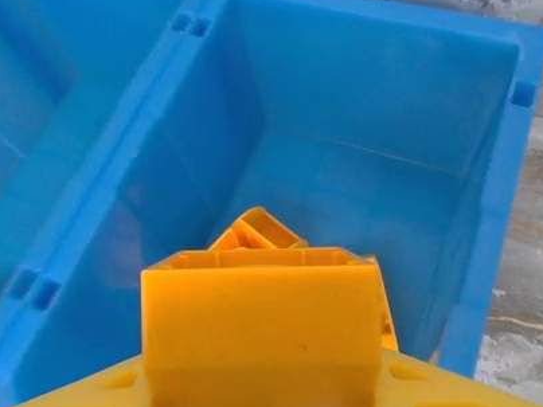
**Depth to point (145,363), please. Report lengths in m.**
0.075 metres

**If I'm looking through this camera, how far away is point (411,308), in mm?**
280 millimetres

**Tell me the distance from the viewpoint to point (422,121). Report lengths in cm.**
27.9 centimetres

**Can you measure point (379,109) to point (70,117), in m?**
0.218 metres

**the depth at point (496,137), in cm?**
19.7 centimetres

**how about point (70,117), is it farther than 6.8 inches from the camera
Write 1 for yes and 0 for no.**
1

